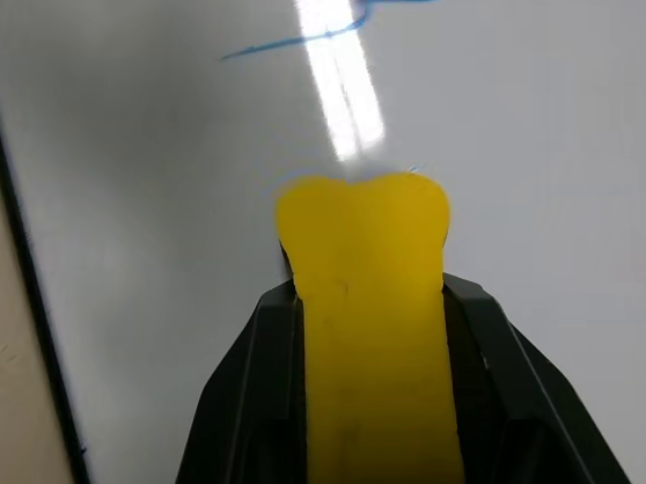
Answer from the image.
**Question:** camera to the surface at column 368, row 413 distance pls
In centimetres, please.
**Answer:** 7.4 cm

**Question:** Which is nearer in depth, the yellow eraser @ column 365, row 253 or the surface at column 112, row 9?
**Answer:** The yellow eraser @ column 365, row 253

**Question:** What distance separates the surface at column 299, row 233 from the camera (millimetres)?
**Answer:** 87 mm

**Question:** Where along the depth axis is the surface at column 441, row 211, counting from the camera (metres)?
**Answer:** 0.091 m

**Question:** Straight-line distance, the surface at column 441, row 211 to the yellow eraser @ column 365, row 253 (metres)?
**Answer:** 0.018 m

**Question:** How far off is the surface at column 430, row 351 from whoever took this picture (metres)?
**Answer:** 0.078 m

